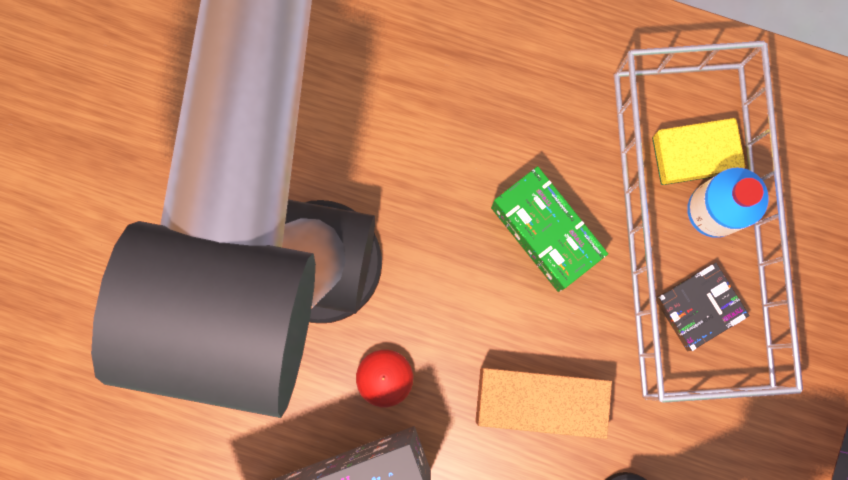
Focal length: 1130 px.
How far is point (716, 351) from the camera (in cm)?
132.9
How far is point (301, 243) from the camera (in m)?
0.97
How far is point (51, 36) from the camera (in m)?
1.37
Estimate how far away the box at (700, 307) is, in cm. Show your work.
Real size ≈ 8.3 cm
Edges: (672, 325), (732, 288)
Apparent size = √((732 - 672)² + (325 - 288)²) = 70 px
Depth = focal length × real size / apparent size = 1130 × 8.3 / 70 = 134.0 cm
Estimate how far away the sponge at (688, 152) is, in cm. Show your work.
Real size ≈ 9.8 cm
Edges: (656, 158), (740, 144)
Apparent size = √((740 - 656)² + (158 - 144)²) = 85 px
Depth = focal length × real size / apparent size = 1130 × 9.8 / 85 = 130.3 cm
